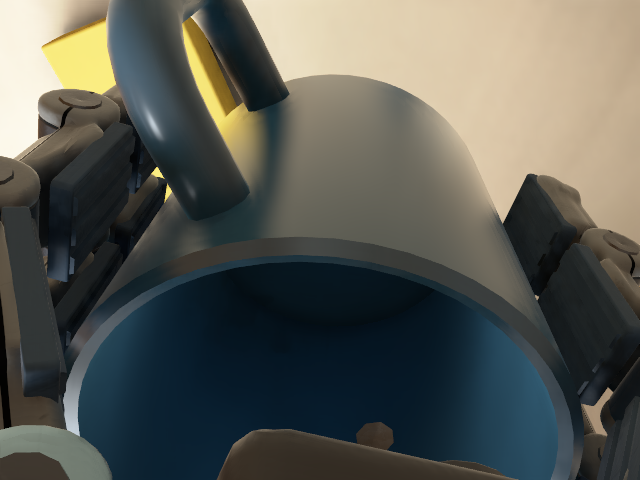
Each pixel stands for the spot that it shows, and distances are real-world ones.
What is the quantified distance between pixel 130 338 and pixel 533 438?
0.271 ft

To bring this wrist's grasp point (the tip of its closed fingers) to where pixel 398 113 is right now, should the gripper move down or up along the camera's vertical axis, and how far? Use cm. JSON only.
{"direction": "up", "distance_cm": 2.6}

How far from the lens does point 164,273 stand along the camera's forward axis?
0.278ft

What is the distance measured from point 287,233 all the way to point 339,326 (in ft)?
0.387

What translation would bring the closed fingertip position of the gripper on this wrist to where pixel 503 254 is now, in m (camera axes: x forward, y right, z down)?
(-0.048, 0.028, 0.005)

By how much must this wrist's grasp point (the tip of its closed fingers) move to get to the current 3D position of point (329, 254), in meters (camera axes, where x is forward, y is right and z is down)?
(-0.069, -0.002, 0.004)

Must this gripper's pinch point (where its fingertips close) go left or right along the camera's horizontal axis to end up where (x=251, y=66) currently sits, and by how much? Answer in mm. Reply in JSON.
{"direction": "left", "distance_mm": 18}

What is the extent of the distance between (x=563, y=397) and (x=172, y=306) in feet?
0.315

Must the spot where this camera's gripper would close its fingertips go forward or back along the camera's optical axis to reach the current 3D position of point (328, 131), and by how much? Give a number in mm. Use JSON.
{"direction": "back", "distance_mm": 32}

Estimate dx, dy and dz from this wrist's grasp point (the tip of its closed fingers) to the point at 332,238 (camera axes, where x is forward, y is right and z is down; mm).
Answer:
(-69, -2, 2)

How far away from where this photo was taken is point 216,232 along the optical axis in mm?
87

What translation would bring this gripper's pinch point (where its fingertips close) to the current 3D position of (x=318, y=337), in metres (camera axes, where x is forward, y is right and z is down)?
(0.042, -0.004, 0.033)

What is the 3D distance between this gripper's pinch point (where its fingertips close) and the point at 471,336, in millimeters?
45

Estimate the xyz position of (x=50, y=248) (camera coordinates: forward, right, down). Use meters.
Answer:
(0.098, -0.044, 0.001)

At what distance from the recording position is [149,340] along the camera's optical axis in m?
0.137

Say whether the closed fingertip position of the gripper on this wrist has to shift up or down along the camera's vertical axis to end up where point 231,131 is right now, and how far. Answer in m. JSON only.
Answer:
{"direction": "up", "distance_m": 0.022}

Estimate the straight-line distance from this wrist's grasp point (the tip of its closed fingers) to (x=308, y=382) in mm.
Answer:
51

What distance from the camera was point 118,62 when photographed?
8.4cm

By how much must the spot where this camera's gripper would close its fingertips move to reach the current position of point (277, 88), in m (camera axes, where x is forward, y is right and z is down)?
(-0.011, -0.013, -0.033)

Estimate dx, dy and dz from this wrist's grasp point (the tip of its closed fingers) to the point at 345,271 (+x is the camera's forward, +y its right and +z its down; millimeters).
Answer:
(35, 5, 12)
